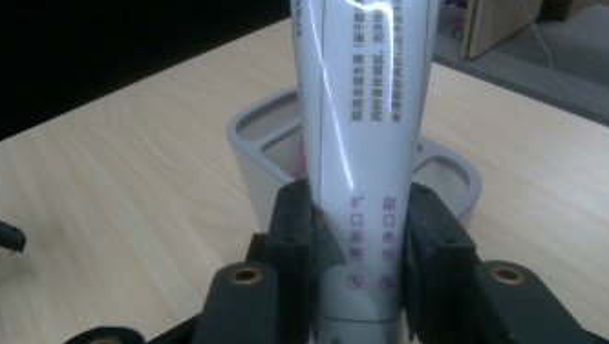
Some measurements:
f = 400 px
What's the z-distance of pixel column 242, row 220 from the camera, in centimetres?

Approx. 34.7 centimetres

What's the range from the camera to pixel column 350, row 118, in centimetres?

Approx. 8.3 centimetres

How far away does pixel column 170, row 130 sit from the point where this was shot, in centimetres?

Approx. 45.7 centimetres

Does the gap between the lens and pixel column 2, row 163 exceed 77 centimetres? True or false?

False

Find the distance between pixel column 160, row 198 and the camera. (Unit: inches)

Approx. 14.9 inches

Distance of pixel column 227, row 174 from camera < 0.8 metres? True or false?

True

